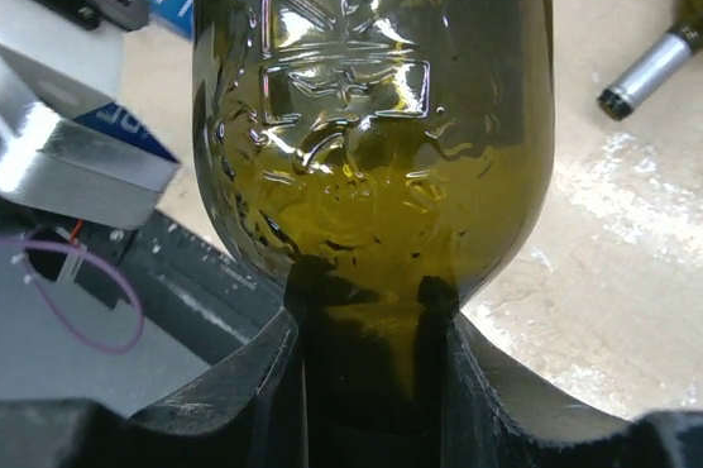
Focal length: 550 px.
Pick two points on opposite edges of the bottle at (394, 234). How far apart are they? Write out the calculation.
Real size ≈ 6.4 cm
Edges: (219, 234), (527, 234)
Size in the image = 527 − 219 = 308 px
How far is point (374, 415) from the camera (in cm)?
11.2
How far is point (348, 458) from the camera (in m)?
0.112
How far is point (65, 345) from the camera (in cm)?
65.0
